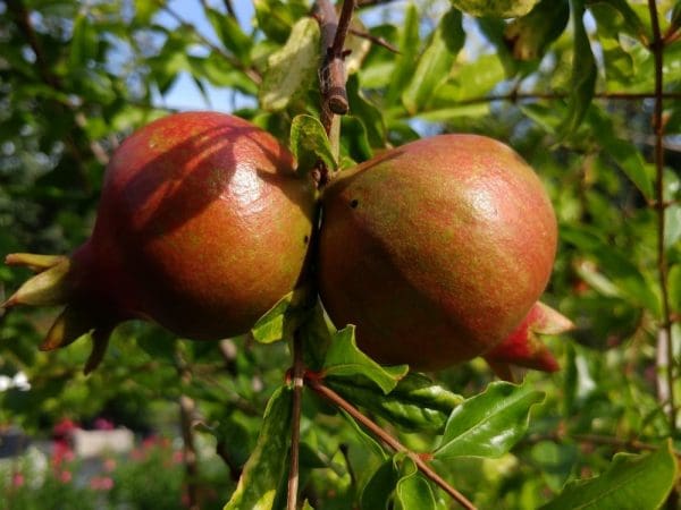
Input: Let me know the length of the pomegranate calyx at (x=529, y=342).
1: 0.6 inches
2: 1.3 inches
Output: 2
Input: How much is the width of the red and green pomegranate at (x=440, y=253)?
1: 1.4 inches
2: 3.0 inches
3: 6.5 inches
Output: 2
Input: Measure how far the green leaf at (x=404, y=401) and the pomegranate calyx at (x=529, y=342) are from each other.
1: 4.6 inches
2: 2.4 inches
Output: 2
Input: I need the width of the green leaf at (x=404, y=401). In inches, please.
Output: 0.7 inches
Input: Which of these two is further from the camera: the red and green pomegranate at (x=440, y=253), the pomegranate calyx at (x=529, y=342)?
1: the red and green pomegranate
2: the pomegranate calyx
Output: 2
